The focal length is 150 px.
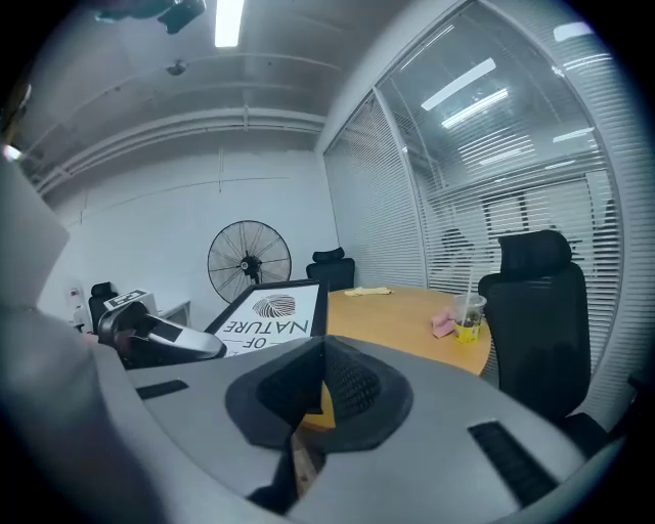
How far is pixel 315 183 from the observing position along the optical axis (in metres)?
2.034

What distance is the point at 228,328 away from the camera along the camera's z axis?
0.553ft

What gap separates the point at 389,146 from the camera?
0.974m

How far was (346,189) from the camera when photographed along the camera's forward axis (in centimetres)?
158.3

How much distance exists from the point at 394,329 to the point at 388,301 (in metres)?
0.290

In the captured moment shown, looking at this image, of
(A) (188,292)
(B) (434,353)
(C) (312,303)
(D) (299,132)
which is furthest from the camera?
(D) (299,132)

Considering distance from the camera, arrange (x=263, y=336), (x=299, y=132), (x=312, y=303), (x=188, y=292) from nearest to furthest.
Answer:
(x=263, y=336) → (x=312, y=303) → (x=188, y=292) → (x=299, y=132)

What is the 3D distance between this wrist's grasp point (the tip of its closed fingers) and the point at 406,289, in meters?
0.967

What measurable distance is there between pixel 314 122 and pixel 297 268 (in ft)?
6.358

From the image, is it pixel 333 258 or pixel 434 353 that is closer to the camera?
pixel 434 353

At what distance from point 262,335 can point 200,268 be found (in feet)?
6.326

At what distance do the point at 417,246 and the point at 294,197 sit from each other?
1590 mm

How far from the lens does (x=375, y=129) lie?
1.042 meters

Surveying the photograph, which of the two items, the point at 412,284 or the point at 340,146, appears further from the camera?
the point at 340,146

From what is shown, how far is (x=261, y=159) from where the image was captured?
1.815 metres

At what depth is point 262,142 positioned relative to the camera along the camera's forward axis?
1830mm

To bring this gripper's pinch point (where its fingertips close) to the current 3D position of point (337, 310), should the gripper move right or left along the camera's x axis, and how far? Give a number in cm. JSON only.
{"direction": "right", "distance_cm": 5.7}

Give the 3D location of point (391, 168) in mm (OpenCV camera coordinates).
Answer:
(476, -670, 1012)

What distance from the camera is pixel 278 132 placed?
193.3 cm

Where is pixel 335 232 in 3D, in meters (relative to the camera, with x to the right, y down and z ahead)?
(0.100, -0.333, 2.004)

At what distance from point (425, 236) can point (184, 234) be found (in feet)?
7.781

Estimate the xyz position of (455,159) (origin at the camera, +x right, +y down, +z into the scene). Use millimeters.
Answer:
(705, -545, 616)

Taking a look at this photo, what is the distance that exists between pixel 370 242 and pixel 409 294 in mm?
667

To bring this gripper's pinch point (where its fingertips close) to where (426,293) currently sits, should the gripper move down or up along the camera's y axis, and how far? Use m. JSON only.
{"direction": "down", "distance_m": 0.142}

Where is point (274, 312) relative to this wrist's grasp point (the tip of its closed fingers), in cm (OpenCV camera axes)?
(-6.5, 2.2, 9.3)

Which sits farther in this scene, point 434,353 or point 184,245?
point 184,245

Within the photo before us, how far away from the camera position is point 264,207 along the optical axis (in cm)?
179.1
